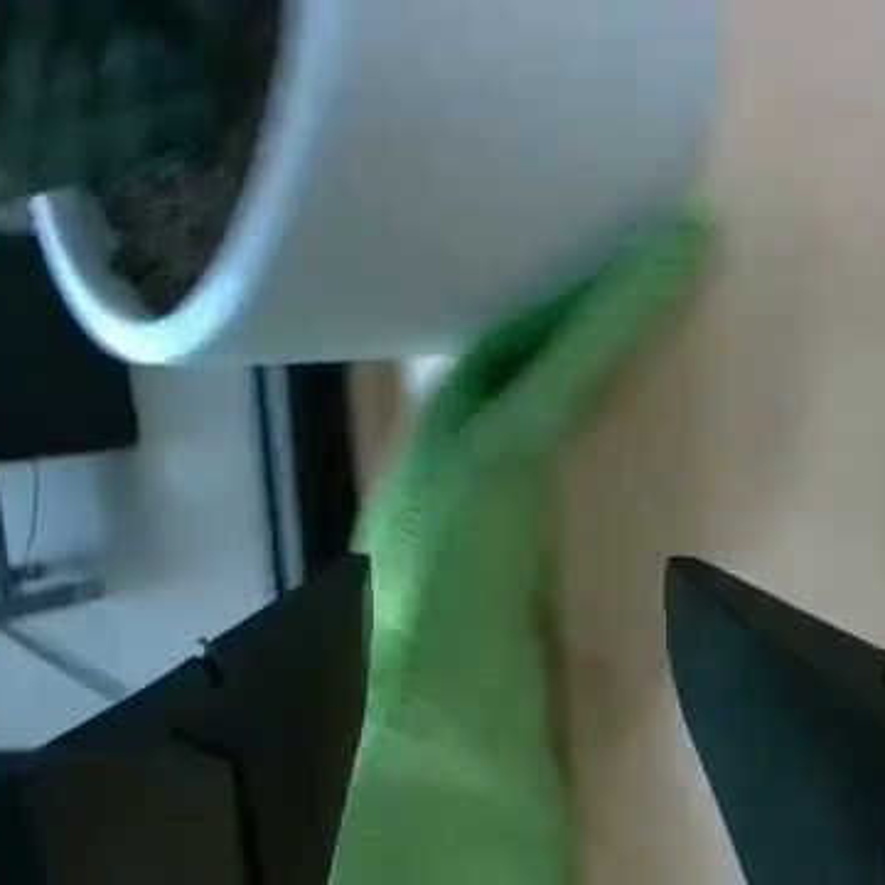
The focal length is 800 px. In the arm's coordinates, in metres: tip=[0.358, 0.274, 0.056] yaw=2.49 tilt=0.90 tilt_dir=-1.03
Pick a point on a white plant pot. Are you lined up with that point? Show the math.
White plant pot: pixel (480, 133)
Spot straight below the gripper: (697, 550)
Error right in the image ≈ 0.002 m
Error up in the image ≈ 0.059 m
Image right, in the arm's axes = (cos(yaw), sin(yaw)) = (cos(2.49), sin(2.49)) = (-0.795, 0.606)
Image up, in the arm's axes = (-sin(yaw), cos(yaw)) = (-0.606, -0.795)
Move = error right × image right + error up × image up = 0.002 × (-0.795, 0.606) + 0.059 × (-0.606, -0.795) = (-0.037, -0.046) m
Target = tip + move = (0.358, 0.274) + (-0.037, -0.046) = (0.321, 0.228) m
Length of the move = √((-0.037)² + (-0.046)²) = 0.059 m
Lined up (within 0.02 m)? 0.059 ≥ 0.02, so no
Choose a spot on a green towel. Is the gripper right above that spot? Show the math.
Green towel: pixel (458, 814)
Spot straight below the gripper: (697, 550)
Error right in the image ≈ -0.038 m
Error up in the image ≈ -0.054 m
Image right, in the arm's axes = (cos(yaw), sin(yaw)) = (cos(2.49), sin(2.49)) = (-0.795, 0.606)
Image up, in the arm's axes = (-sin(yaw), cos(yaw)) = (-0.606, -0.795)
Move = error right × image right + error up × image up = -0.038 × (-0.795, 0.606) + (-0.054) × (-0.606, -0.795) = (0.063, 0.020) m
Target = tip + move = (0.358, 0.274) + (0.063, 0.020) = (0.421, 0.294) m
Length of the move = √(0.063² + 0.020²) = 0.066 m
Lined up (within 0.02 m)? 0.066 ≥ 0.02, so no
